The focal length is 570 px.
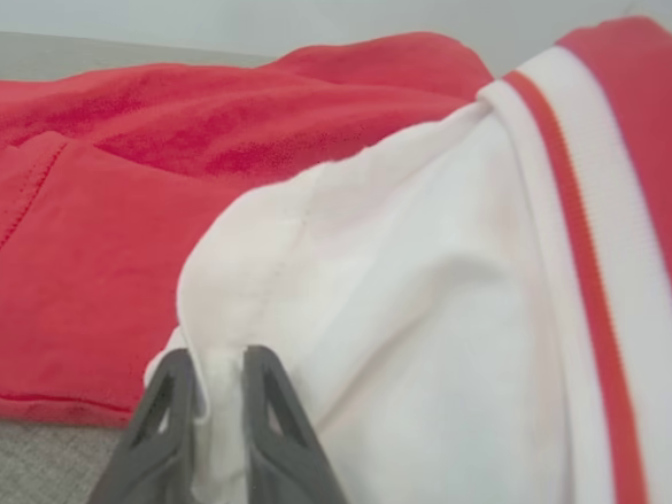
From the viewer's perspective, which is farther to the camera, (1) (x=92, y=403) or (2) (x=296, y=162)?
(2) (x=296, y=162)

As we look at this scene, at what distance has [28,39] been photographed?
1.234 feet

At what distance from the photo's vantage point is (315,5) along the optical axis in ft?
1.696

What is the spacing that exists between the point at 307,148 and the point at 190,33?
45.4 cm

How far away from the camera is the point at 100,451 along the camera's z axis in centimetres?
10.7

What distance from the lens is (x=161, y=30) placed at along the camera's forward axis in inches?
22.92

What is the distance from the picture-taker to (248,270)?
0.114 m

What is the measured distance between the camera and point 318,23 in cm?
52.3

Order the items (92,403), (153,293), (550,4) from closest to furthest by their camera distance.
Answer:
(92,403) → (153,293) → (550,4)

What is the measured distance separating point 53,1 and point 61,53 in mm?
341

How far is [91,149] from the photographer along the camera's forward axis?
0.166m

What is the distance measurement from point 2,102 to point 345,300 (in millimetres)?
168

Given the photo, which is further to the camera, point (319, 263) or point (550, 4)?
point (550, 4)

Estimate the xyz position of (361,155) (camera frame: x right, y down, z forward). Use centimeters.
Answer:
(0.5, -2.1, 13.0)

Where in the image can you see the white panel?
(216,400)

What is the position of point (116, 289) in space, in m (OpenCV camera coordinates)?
(-0.052, 0.008, 0.130)

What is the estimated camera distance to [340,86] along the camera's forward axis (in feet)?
0.635

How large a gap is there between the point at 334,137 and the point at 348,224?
6.2 cm
